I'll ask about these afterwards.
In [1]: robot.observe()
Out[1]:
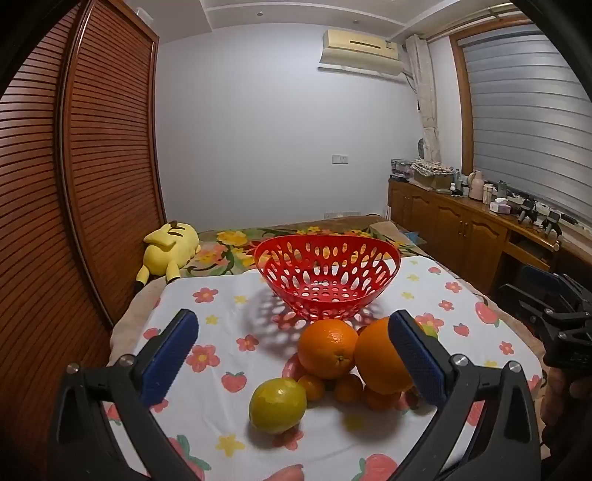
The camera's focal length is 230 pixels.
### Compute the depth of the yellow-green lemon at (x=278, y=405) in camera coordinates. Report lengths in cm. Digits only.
17.9

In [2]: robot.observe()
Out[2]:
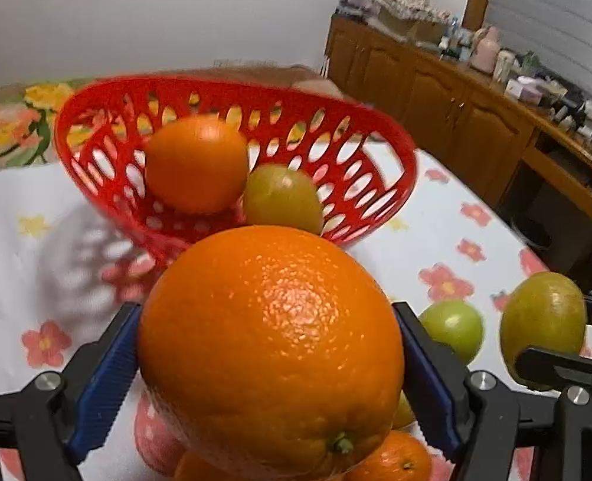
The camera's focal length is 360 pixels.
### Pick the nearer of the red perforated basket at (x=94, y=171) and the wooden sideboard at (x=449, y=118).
red perforated basket

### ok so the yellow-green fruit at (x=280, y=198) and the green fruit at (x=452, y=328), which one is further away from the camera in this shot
yellow-green fruit

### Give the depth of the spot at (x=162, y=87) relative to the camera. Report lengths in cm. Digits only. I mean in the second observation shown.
29.0

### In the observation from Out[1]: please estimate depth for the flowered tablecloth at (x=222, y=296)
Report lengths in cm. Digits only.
44.0

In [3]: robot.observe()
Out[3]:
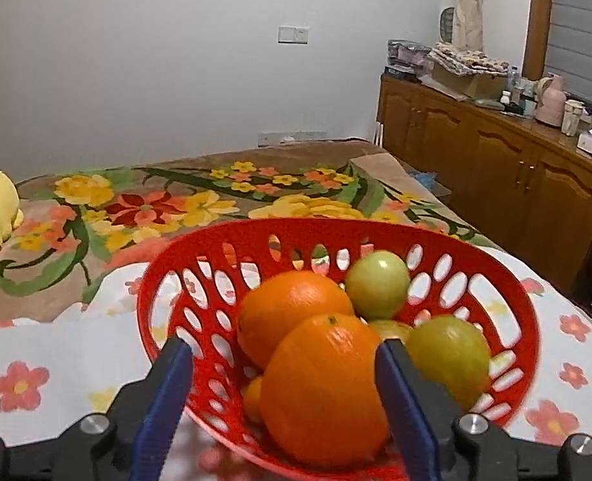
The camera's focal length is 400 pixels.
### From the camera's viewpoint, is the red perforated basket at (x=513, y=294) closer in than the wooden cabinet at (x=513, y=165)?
Yes.

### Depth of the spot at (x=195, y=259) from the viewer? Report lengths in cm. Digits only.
27.4

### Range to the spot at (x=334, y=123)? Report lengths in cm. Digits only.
230.7

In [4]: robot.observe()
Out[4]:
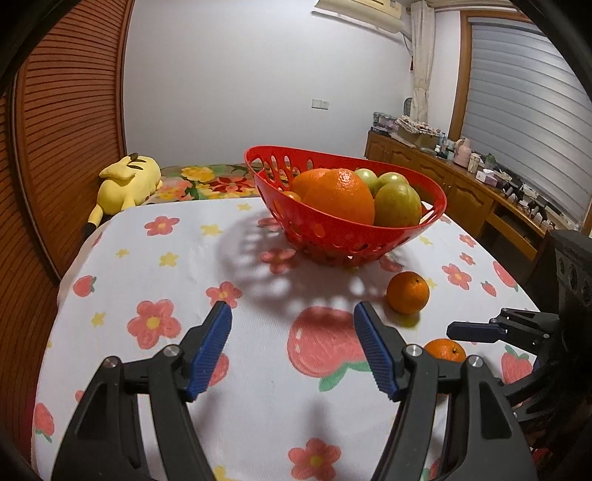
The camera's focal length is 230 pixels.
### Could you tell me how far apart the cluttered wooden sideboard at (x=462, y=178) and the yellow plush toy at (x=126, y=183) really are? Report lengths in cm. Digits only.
185.4

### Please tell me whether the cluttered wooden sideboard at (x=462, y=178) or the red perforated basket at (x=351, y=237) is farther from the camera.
cluttered wooden sideboard

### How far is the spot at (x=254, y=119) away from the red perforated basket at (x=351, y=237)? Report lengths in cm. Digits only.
202.4

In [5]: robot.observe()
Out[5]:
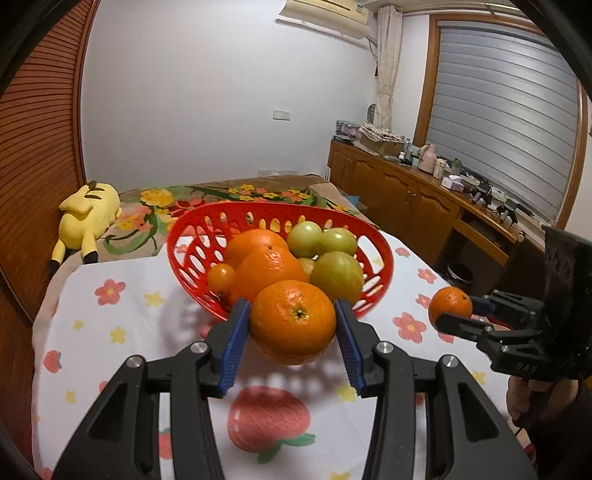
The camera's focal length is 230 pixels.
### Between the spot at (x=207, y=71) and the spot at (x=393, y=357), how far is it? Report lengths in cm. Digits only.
212.9

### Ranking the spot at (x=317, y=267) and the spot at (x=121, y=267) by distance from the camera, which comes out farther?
spot at (x=121, y=267)

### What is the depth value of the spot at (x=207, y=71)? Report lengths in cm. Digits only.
138.8

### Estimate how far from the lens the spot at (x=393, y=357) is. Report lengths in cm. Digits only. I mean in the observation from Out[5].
7.0

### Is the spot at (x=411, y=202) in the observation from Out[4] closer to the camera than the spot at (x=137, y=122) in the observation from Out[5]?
Yes.

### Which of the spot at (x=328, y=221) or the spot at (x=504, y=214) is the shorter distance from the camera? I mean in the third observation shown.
spot at (x=328, y=221)

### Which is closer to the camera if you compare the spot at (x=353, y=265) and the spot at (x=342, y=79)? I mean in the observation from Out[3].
spot at (x=353, y=265)

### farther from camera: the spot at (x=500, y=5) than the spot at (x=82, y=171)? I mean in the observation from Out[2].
Yes.

